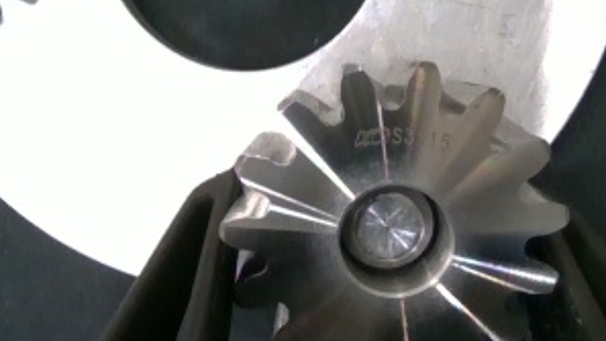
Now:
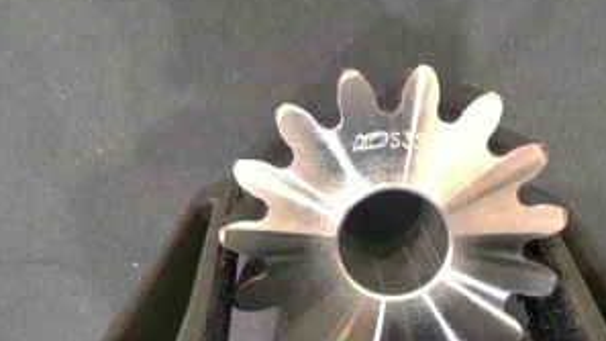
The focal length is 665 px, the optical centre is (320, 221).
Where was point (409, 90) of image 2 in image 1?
moved
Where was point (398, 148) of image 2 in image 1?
moved
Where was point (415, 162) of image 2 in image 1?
moved
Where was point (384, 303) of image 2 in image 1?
moved
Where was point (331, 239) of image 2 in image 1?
moved
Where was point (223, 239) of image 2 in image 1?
on the gripper
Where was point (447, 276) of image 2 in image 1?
moved
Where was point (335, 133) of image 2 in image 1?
moved
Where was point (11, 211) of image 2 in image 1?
out of view
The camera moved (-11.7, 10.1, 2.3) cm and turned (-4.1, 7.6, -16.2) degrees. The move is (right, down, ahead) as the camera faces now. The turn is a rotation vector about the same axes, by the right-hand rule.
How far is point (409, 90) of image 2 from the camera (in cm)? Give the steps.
Same point in image 1: it moved, so can't triangulate
Estimated depth ≈ 9.5 cm
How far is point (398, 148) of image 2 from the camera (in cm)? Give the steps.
Same point in image 1: it moved, so can't triangulate
Estimated depth ≈ 9.7 cm
